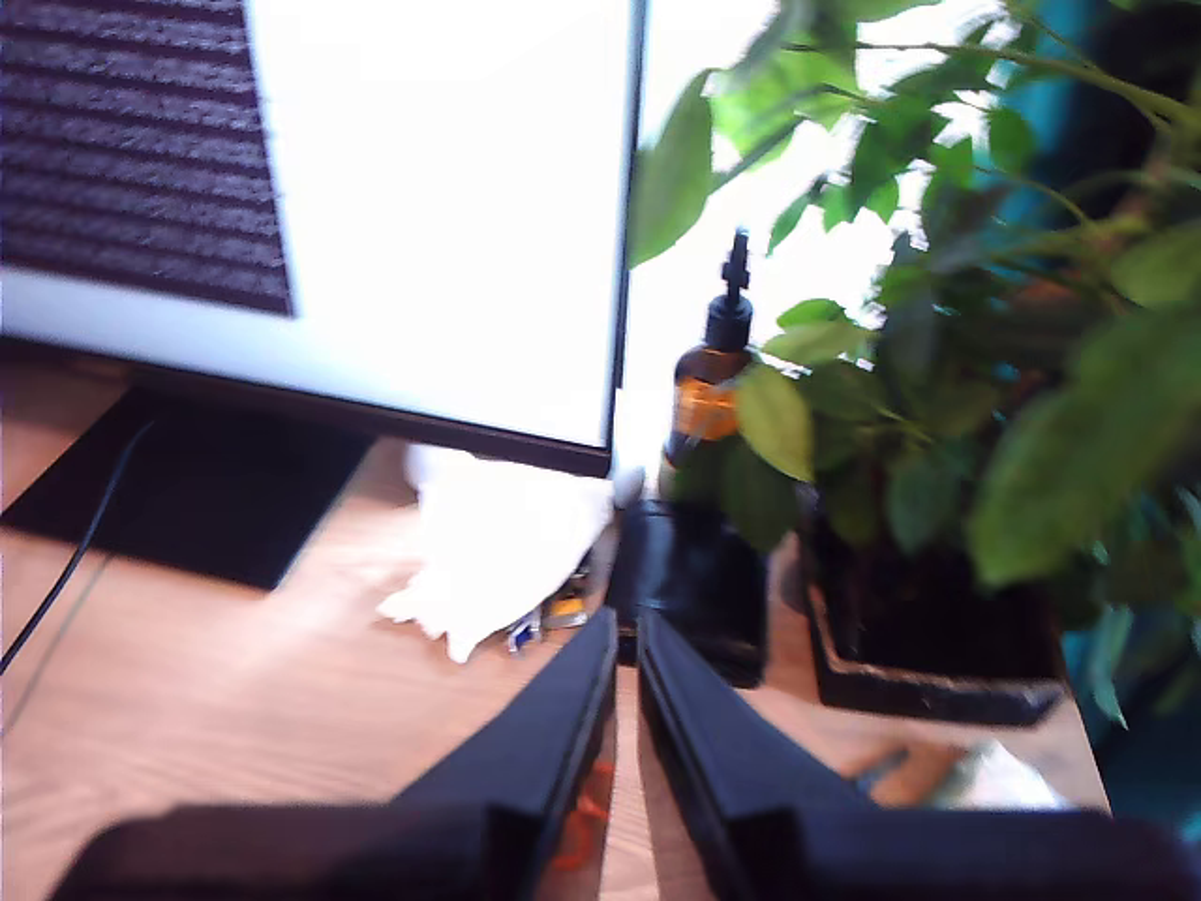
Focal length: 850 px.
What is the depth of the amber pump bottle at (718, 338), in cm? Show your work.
True size ≈ 13.2 cm
Edge pixels: (694, 453), (742, 230)
Apparent size = √((742 - 694)² + (453 - 230)²) = 228 px
Distance from the camera = focal length × true size / apparent size = 850 × 13.2 / 228 = 49.2 cm
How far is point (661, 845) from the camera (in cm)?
10.6
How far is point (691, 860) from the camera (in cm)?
8.7
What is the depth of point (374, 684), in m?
0.452
